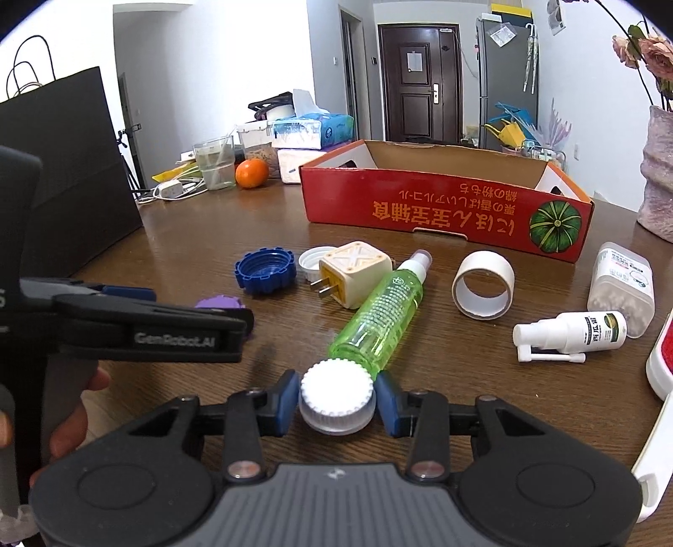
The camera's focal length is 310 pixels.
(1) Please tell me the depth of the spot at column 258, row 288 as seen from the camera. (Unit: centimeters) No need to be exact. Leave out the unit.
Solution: 25
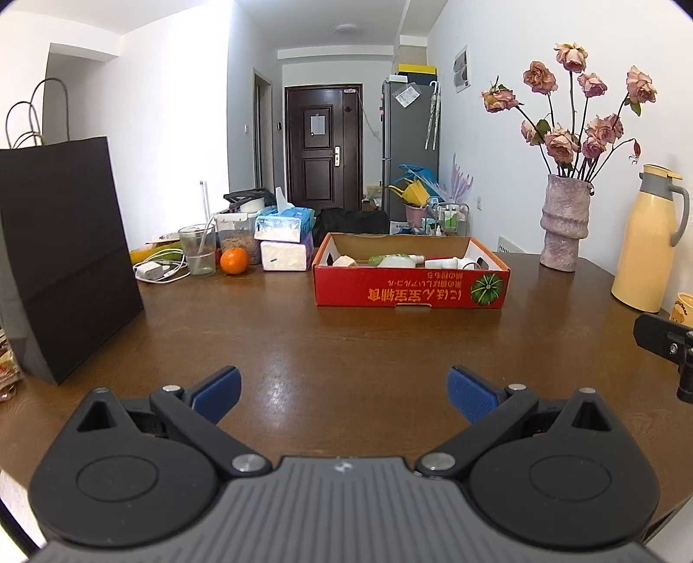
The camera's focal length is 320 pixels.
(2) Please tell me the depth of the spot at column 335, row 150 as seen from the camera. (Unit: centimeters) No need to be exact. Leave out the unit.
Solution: 454
